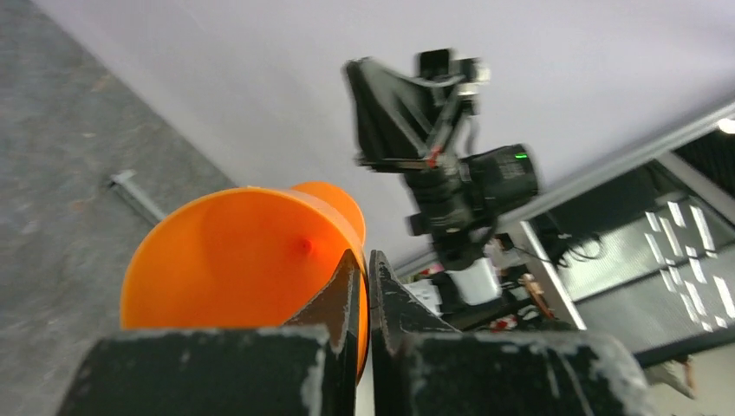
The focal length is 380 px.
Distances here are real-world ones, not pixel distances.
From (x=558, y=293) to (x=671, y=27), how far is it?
0.677m

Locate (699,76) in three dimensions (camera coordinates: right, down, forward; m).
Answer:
(0.561, -0.228, 0.637)

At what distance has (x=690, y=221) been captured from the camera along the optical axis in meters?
3.972

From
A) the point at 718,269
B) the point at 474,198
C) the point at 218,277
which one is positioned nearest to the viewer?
the point at 218,277

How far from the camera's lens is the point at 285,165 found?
2.532 feet

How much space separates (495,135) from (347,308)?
69.2 cm

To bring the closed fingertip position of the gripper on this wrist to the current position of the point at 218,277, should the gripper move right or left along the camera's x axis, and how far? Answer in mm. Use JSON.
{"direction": "left", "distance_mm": 67}

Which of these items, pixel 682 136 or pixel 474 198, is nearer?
pixel 474 198

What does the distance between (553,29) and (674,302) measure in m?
4.463

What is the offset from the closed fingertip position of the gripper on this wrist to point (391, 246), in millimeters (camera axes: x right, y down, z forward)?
(44, 70, 740)

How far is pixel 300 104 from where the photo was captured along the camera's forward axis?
0.695 m

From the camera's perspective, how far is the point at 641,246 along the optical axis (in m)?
4.138

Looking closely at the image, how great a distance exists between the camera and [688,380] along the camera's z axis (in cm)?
369.6

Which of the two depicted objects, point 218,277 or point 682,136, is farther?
point 682,136

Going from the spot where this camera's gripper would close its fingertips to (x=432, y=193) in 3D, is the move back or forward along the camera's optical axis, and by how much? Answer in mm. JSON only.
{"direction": "forward", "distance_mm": 206}

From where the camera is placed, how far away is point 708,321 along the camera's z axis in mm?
3658

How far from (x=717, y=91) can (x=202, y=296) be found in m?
0.868

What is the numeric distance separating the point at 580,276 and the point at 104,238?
15.744 feet

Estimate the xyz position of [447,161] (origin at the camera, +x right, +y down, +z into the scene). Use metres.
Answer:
(0.065, -0.042, 0.328)

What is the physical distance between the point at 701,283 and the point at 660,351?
803 mm

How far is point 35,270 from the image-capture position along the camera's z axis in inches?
16.07

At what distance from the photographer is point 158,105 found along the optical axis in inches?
26.80

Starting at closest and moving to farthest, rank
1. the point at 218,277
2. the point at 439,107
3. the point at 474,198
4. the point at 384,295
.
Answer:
the point at 384,295 < the point at 218,277 < the point at 439,107 < the point at 474,198

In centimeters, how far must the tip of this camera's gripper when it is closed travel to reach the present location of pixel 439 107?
20.6

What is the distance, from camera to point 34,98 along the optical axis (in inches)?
19.69

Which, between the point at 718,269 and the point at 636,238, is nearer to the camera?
the point at 718,269

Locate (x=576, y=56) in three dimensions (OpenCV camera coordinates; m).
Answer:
(0.344, -0.258, 0.627)
